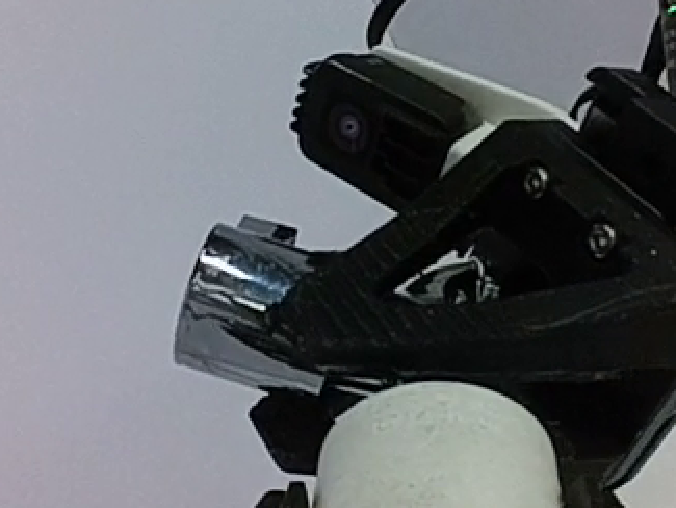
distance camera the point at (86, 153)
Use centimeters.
Approximately 61.6cm.
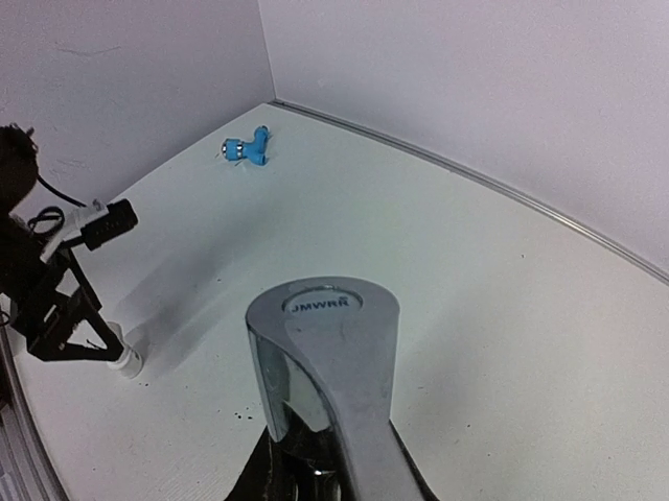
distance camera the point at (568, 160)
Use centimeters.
Approximately 43.5cm.
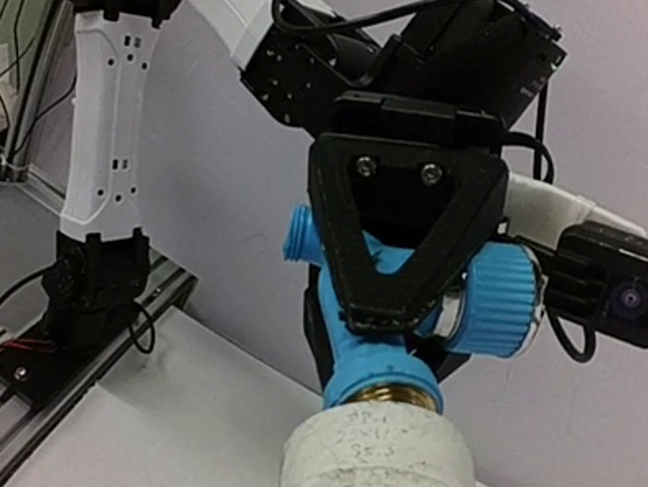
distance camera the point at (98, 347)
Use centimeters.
Approximately 56.4cm.
